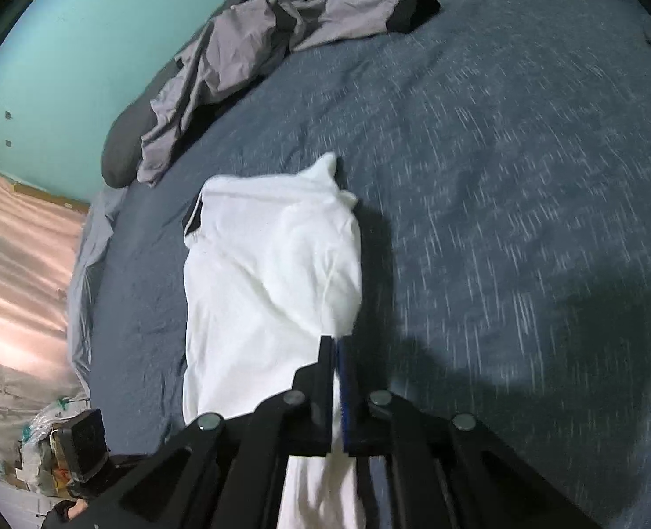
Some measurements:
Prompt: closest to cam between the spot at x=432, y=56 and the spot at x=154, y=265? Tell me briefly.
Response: the spot at x=432, y=56

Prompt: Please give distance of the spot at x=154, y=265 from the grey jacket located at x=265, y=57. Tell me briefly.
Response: Roughly 44.2 centimeters.

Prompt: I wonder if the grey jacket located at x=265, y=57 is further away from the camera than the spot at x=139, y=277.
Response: no

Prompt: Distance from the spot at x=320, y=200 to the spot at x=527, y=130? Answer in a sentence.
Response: My estimate is 15.3 centimeters.

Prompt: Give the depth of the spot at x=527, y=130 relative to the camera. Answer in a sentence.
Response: I'd estimate 12.6 centimeters.

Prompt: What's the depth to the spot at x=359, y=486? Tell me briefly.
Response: 12.2 centimeters.

